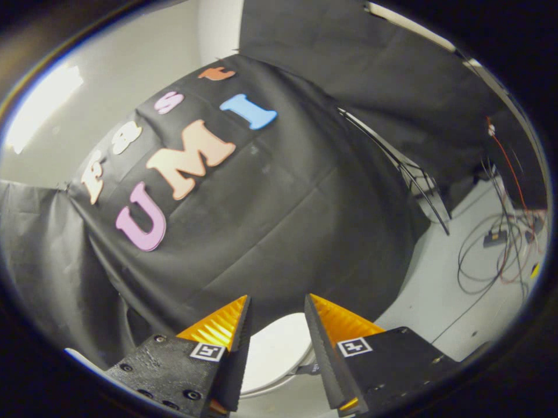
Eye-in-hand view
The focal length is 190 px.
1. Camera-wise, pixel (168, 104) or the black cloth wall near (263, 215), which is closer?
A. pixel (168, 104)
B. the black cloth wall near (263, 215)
B. the black cloth wall near (263, 215)
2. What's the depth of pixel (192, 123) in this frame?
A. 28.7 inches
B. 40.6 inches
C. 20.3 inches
A. 28.7 inches
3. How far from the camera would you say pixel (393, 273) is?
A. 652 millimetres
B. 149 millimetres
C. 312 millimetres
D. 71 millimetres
A. 652 millimetres
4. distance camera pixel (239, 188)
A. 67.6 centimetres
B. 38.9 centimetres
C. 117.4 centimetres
A. 67.6 centimetres
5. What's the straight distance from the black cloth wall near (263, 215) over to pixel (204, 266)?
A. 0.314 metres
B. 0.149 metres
A. 0.314 metres
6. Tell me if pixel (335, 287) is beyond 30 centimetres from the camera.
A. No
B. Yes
B. Yes
